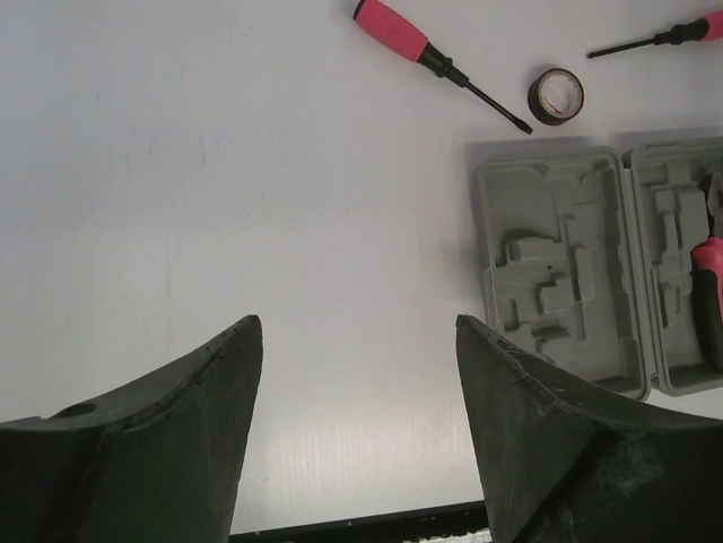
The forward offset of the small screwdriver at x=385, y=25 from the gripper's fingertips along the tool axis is 25.1 centimeters.
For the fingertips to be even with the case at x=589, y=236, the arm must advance 16.4 centimeters.
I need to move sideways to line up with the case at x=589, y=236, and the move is 18.3 centimeters right.
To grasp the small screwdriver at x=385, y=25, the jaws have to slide right.
